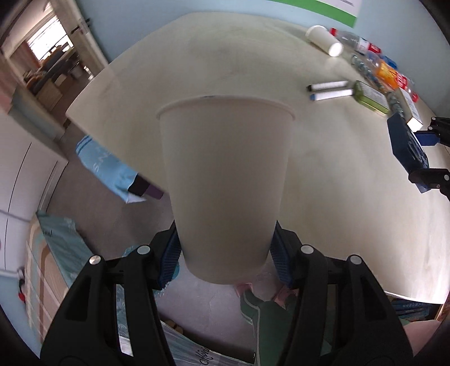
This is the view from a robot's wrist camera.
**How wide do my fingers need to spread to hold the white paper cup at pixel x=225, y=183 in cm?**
5.8 cm

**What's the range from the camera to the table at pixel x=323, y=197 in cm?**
20.8 cm

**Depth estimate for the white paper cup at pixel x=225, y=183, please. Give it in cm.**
7.1 cm

